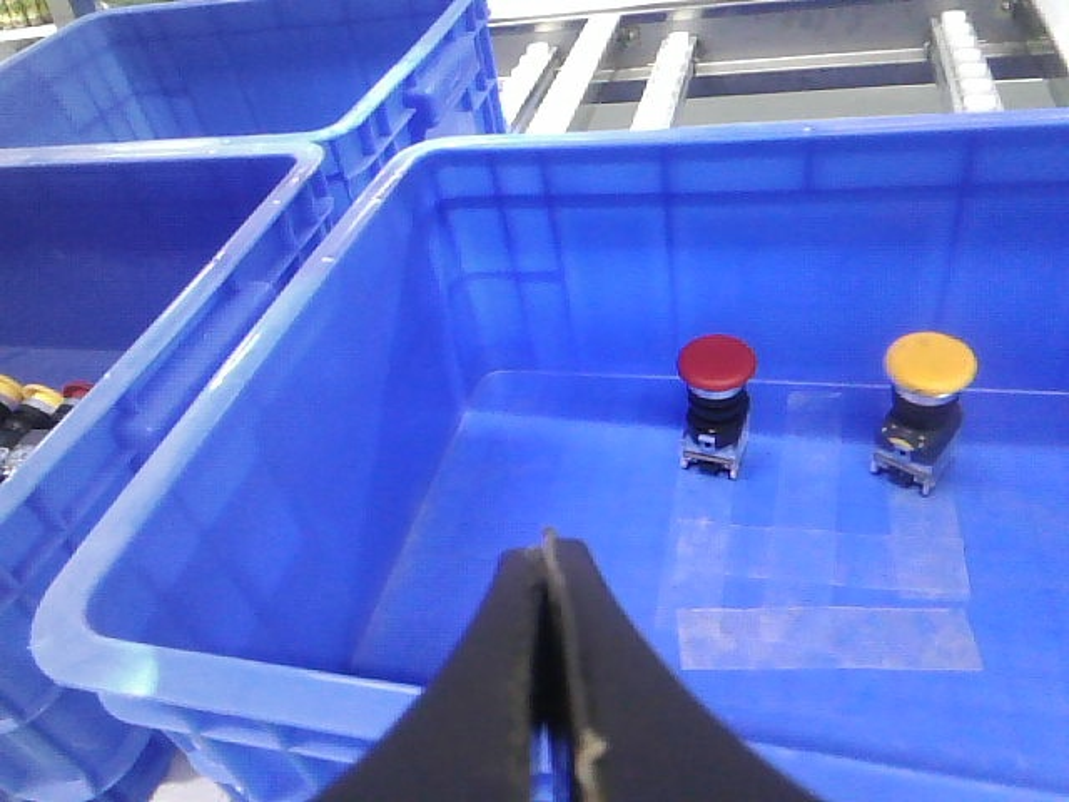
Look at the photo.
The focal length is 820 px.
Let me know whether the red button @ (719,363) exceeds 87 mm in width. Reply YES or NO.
NO
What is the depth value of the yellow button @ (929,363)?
~37.8 cm
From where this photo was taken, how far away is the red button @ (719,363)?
~40.8 cm
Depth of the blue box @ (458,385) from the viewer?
~51.2 cm
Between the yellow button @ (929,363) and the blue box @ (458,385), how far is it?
~26.4 cm
